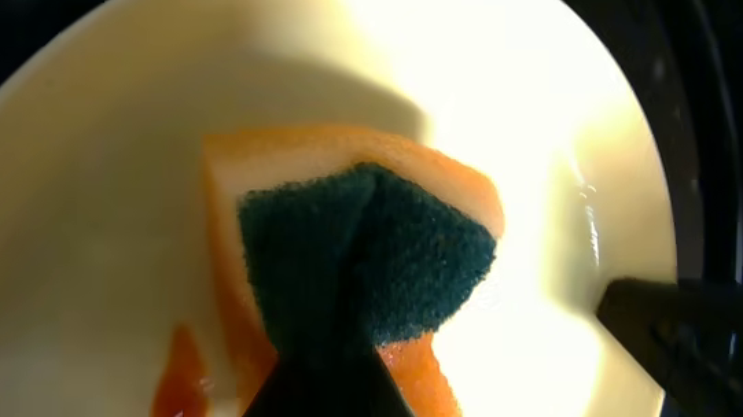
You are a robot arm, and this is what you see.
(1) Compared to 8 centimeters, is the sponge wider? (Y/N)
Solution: N.
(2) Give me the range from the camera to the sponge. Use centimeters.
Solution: 10.1 centimeters.
